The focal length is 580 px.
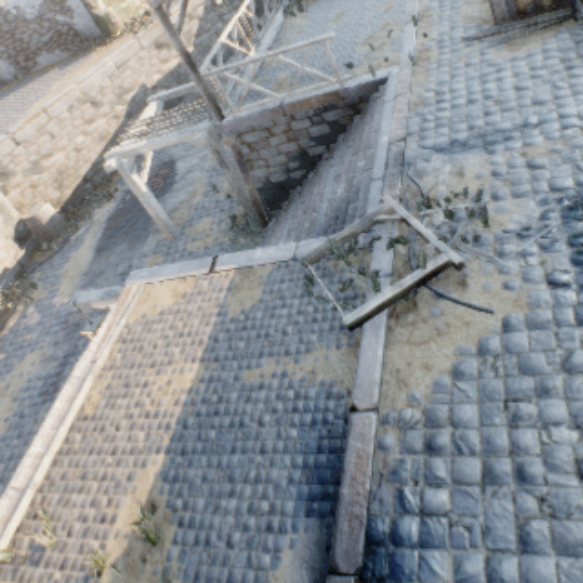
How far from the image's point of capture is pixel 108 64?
2017 centimetres

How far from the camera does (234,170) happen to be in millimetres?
14043

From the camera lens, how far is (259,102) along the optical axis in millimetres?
11794

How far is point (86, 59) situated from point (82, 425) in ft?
62.0

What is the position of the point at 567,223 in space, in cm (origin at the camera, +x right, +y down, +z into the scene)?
(313, -82, 659)

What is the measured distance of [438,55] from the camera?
10423 mm

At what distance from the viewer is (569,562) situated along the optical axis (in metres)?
4.66

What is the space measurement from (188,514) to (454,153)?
5.70 metres

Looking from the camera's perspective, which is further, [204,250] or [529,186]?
[204,250]

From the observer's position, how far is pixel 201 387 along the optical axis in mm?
7404

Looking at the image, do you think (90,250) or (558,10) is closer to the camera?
(558,10)

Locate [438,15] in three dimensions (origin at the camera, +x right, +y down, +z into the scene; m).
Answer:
(3.16, -5.93, 11.60)

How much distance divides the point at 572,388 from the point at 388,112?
5.91 metres

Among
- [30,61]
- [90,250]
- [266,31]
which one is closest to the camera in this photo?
[266,31]

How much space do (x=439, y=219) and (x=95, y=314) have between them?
10736mm

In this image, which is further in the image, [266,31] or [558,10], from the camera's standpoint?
[266,31]

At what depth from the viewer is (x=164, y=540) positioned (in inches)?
247

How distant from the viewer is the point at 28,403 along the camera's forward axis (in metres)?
14.2

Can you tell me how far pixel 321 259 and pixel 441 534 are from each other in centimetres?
379

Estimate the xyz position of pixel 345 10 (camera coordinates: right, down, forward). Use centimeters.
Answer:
(141, -737, 1410)

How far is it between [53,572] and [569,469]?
5.07 metres

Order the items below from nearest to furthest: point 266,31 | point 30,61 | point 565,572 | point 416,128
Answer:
1. point 565,572
2. point 416,128
3. point 266,31
4. point 30,61

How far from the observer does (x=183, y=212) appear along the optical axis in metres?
17.2
